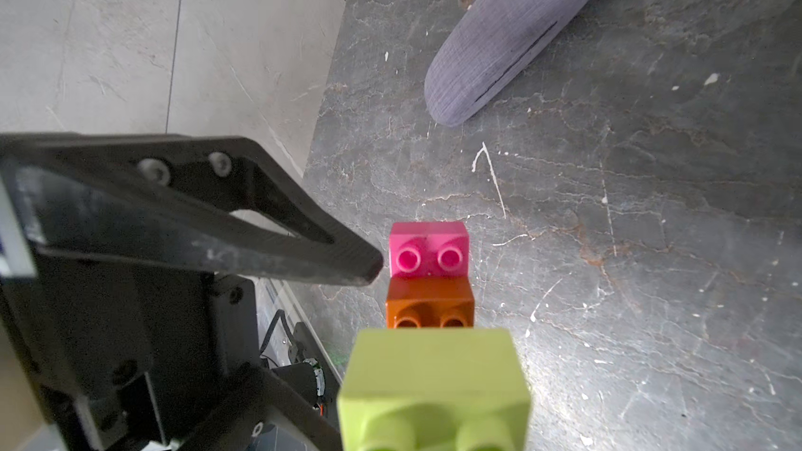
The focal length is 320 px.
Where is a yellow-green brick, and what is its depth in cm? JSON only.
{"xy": [434, 398], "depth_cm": 6.0}
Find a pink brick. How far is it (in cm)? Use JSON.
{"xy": [428, 247], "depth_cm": 12.2}
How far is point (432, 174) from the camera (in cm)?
32.9
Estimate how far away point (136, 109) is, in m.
0.454
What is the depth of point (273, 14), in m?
0.476
